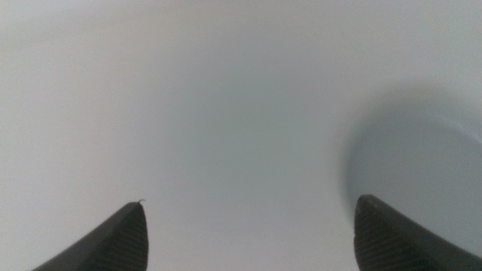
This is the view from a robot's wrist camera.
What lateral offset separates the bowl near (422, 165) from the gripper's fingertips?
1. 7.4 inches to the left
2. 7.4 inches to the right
2
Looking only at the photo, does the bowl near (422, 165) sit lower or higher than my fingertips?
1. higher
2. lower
1
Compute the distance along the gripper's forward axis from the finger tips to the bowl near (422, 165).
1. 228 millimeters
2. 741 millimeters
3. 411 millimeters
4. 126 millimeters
1
